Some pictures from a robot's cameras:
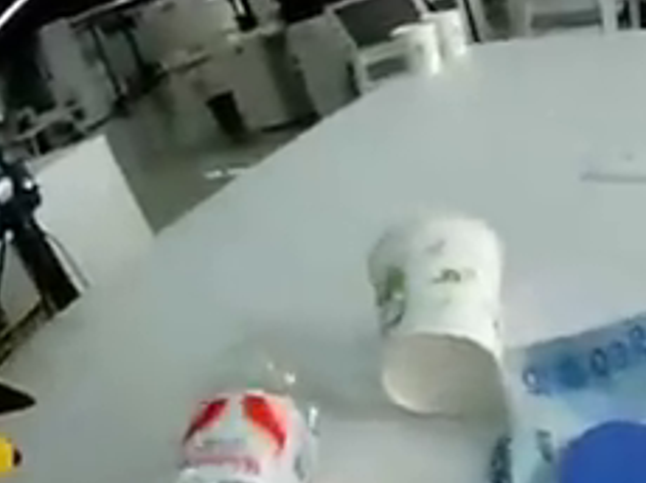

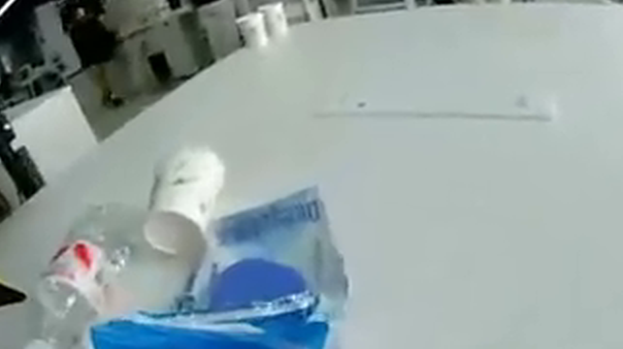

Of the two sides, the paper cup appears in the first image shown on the right.
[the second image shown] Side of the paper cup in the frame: left.
